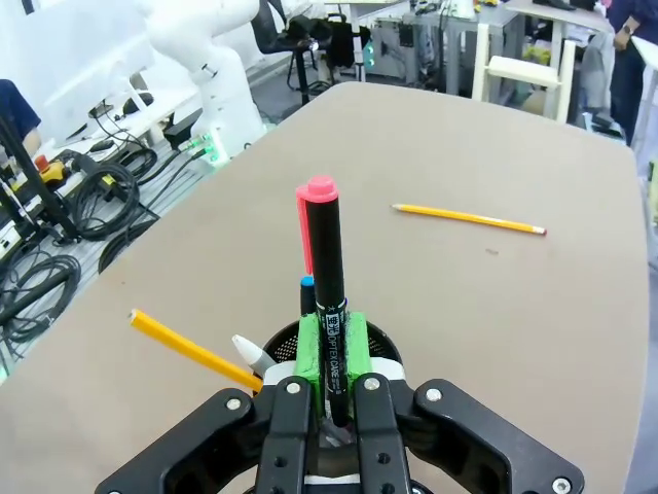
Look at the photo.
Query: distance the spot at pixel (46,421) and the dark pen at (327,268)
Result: 373 millimeters.
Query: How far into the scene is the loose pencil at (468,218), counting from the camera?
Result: 395 millimeters.
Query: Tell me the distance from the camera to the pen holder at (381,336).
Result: 192 millimeters.
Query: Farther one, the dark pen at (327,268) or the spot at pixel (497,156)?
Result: The spot at pixel (497,156).
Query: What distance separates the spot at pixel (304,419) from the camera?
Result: 87 millimeters.
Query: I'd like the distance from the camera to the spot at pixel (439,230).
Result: 393 millimeters.
